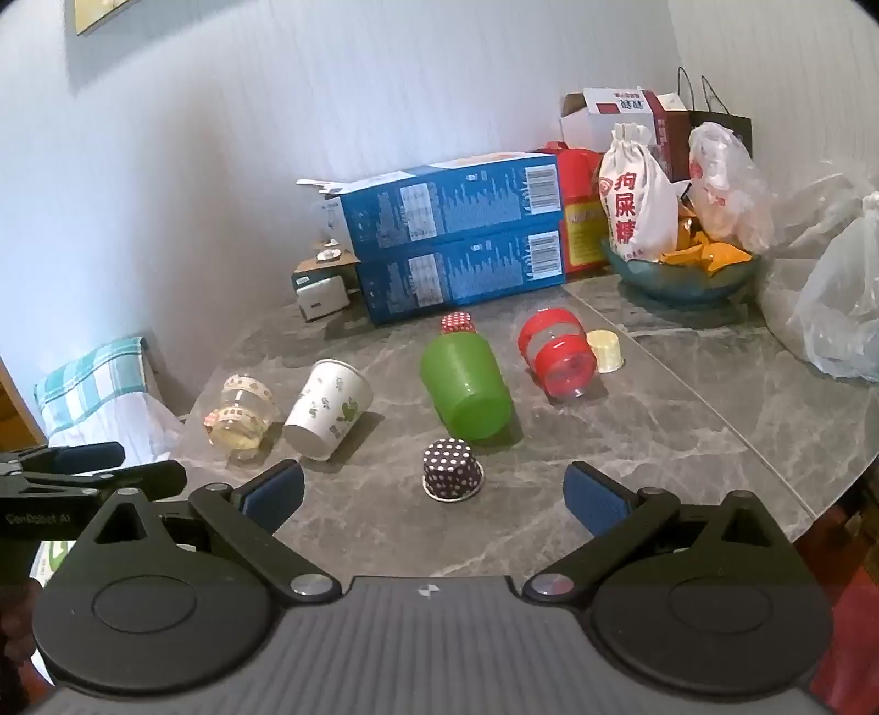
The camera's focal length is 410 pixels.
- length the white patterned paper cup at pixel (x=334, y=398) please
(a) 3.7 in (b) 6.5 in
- a
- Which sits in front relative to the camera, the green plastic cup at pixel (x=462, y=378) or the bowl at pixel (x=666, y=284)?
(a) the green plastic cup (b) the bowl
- a
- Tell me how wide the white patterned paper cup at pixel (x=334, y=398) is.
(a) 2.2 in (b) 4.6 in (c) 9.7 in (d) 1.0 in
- a
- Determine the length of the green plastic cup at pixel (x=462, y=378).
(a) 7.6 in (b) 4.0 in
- b
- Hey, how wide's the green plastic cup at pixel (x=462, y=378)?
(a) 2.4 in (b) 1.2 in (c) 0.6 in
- a
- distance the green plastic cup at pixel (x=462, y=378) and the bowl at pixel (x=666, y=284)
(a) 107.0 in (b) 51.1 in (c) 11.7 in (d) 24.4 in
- c
